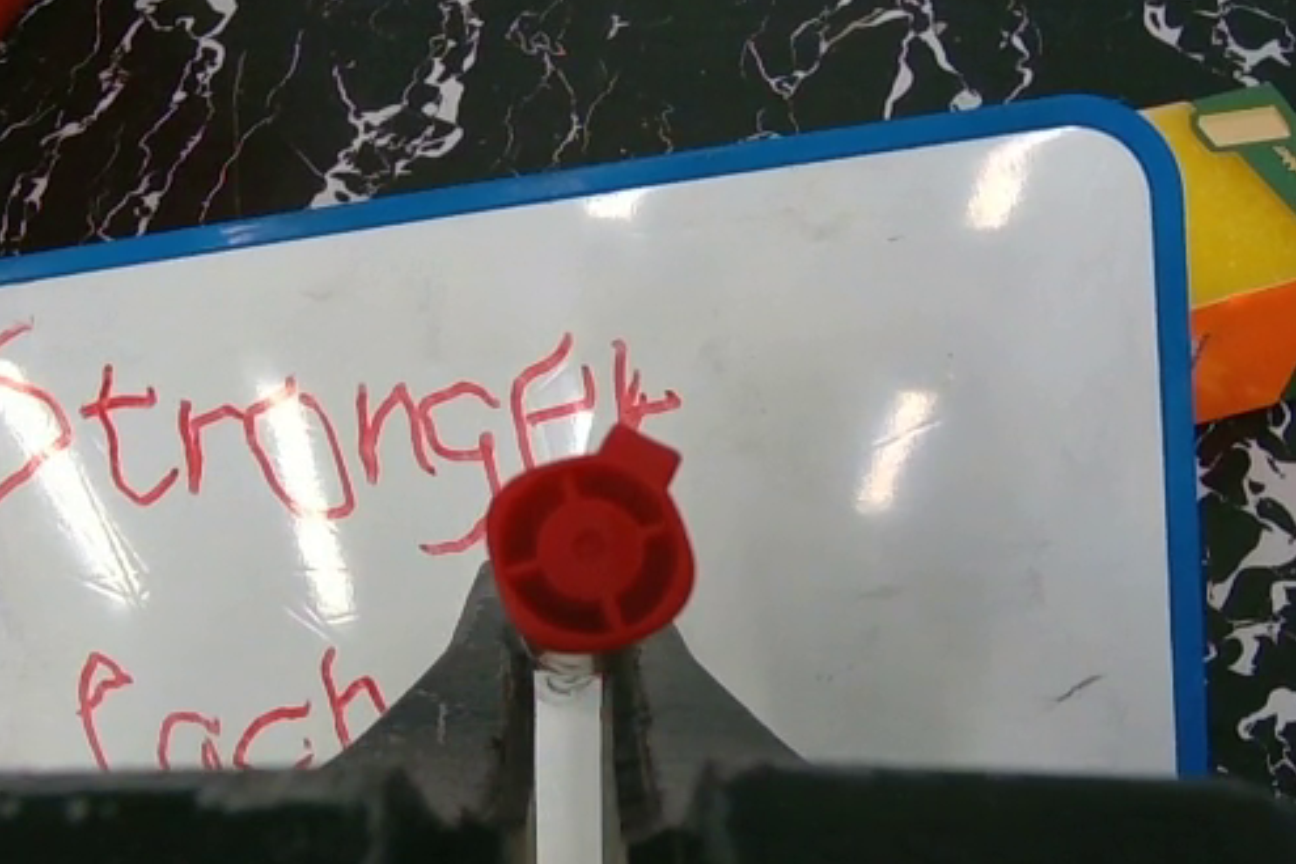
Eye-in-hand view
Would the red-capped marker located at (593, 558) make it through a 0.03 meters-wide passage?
yes
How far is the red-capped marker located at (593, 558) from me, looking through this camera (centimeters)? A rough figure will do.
It's 8 centimeters away.
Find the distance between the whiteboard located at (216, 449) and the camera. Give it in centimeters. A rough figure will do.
Maybe 23 centimeters.
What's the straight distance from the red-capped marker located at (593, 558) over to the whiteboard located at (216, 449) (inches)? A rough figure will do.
About 7 inches apart.
